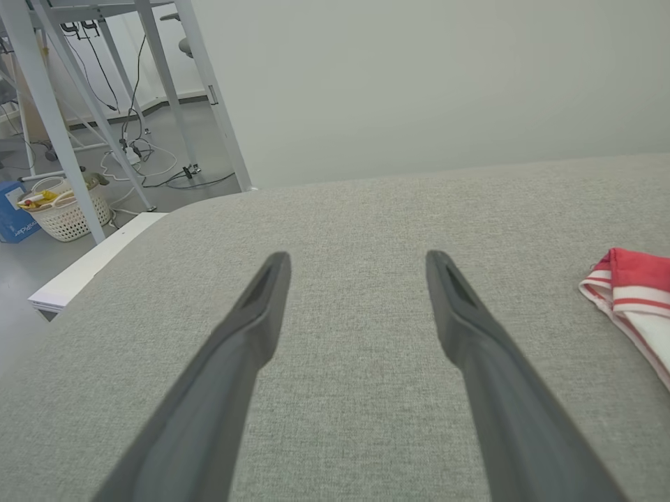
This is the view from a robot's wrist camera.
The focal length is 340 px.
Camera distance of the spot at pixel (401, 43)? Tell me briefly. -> From the lens, the spot at pixel (401, 43) is about 20.6 in away.
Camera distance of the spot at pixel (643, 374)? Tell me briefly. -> From the lens, the spot at pixel (643, 374) is about 6.8 in away.
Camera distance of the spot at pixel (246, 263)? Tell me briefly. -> From the lens, the spot at pixel (246, 263) is about 12.5 in away.
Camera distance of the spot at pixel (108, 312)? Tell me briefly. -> From the lens, the spot at pixel (108, 312) is about 12.1 in away.
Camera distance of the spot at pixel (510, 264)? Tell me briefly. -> From the lens, the spot at pixel (510, 264) is about 9.8 in away.
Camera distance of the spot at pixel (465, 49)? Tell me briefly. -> From the lens, the spot at pixel (465, 49) is about 20.2 in away.
